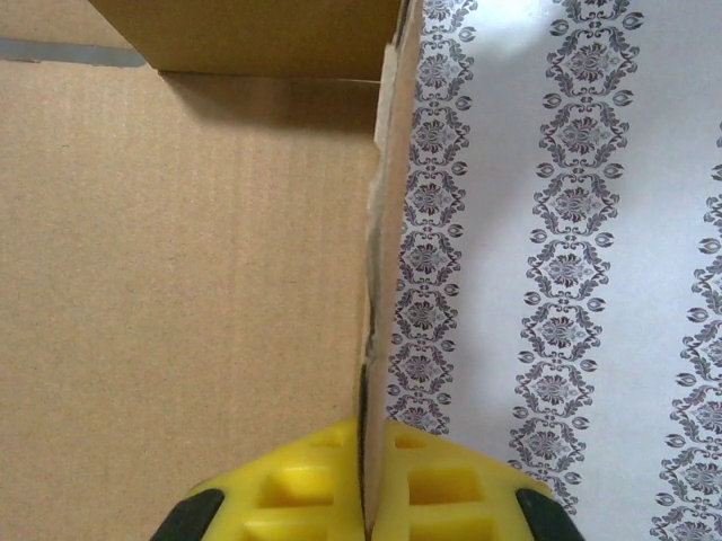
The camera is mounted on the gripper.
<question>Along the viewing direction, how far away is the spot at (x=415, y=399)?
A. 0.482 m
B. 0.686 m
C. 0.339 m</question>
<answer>A. 0.482 m</answer>
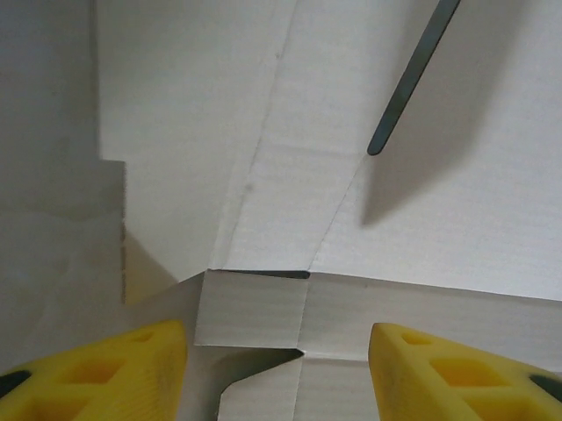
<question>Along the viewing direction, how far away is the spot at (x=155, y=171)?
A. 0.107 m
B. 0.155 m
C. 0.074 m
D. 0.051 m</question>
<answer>A. 0.107 m</answer>
